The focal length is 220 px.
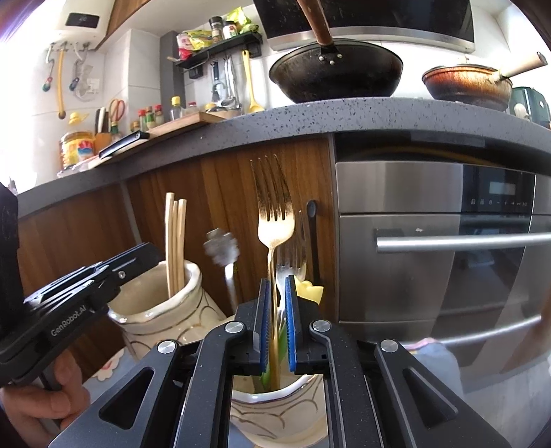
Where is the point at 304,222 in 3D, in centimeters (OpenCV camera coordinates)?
(4.4, -0.3, 33.0)

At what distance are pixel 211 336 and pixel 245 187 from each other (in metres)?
0.292

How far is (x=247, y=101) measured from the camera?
2.682 feet

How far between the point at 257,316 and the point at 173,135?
334 millimetres

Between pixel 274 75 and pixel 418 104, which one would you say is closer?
pixel 418 104

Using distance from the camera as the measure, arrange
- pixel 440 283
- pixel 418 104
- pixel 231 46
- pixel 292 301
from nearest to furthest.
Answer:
pixel 292 301 → pixel 418 104 → pixel 440 283 → pixel 231 46

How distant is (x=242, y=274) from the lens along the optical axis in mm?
407

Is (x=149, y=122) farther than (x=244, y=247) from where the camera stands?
Yes

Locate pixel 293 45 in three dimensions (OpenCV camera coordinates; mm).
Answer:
(68, -726, 667)

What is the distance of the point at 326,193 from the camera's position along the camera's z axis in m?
0.308

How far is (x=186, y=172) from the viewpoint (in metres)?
0.371

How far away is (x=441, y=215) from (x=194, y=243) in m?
0.447

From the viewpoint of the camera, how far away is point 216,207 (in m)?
0.375

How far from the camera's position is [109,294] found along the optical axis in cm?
9.4

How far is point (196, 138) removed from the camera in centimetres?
31.1

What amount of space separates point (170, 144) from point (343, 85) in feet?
1.227

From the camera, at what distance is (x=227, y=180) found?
0.351 meters

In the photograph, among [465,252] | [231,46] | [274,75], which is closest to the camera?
[465,252]

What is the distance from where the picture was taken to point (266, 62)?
2.456 ft

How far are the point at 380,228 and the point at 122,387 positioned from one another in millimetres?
330

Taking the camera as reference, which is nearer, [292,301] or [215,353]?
[215,353]

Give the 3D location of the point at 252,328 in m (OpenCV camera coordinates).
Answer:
(-0.009, 0.041, 0.080)

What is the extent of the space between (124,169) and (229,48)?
722 millimetres
